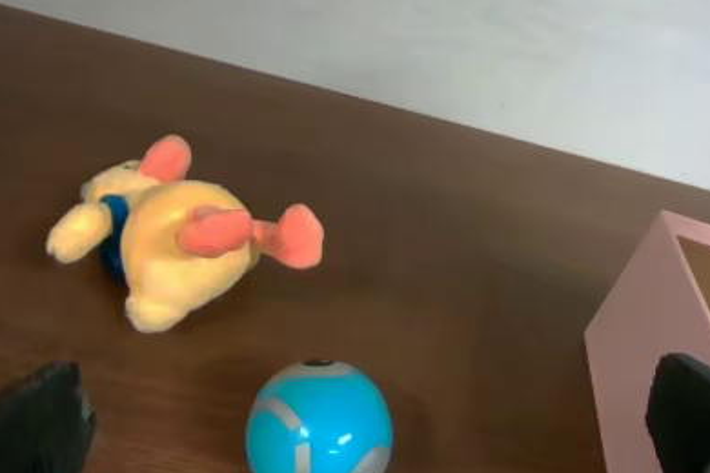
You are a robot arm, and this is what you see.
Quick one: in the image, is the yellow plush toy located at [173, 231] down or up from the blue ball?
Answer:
up
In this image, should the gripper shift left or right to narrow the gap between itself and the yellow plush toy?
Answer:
left
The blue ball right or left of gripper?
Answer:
left
